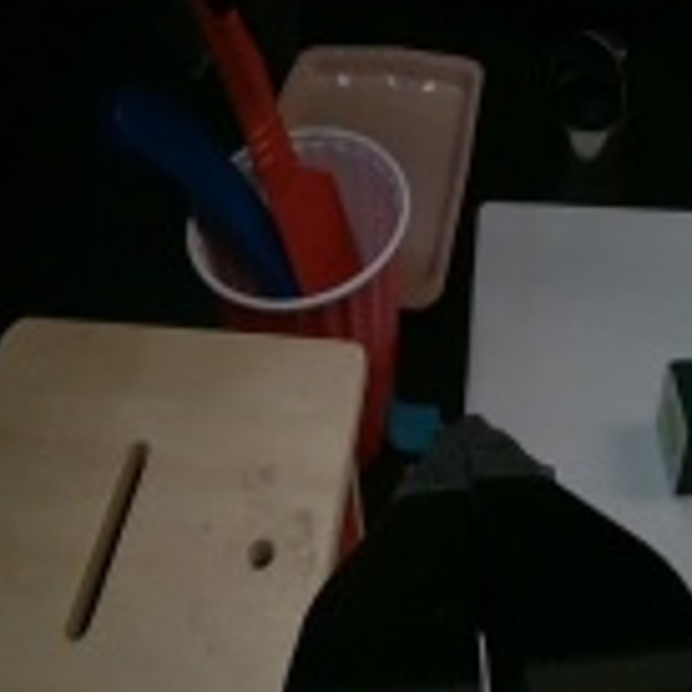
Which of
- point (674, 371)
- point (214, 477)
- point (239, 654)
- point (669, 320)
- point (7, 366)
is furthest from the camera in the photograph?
point (669, 320)

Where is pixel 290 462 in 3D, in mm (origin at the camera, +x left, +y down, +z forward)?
(18, 30, 270)

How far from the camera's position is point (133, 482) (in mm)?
280

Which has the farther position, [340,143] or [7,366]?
[340,143]

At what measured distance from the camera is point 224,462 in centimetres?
27.4

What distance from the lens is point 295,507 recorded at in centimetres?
25.9

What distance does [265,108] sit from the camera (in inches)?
14.18

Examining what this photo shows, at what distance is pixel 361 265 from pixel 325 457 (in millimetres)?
147

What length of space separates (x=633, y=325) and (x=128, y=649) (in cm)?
30.9

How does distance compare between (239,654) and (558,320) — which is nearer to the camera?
(239,654)

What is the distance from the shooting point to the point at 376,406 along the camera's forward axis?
14.89 inches

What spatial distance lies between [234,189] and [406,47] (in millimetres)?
306

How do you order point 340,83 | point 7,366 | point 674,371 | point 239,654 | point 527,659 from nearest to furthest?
1. point 527,659
2. point 239,654
3. point 7,366
4. point 674,371
5. point 340,83

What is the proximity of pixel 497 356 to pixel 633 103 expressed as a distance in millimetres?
218

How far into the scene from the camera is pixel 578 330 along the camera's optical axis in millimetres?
436

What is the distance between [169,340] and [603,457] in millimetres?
218

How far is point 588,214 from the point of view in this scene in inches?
19.17

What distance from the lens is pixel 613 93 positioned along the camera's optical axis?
1.642 ft

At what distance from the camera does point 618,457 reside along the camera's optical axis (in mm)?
386

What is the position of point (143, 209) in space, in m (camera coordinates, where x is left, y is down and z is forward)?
(0.132, -0.068, 0.537)

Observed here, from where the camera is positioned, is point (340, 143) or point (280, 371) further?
point (340, 143)

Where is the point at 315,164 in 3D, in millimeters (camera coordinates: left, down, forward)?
(14, -68, 392)

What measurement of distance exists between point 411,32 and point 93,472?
437mm
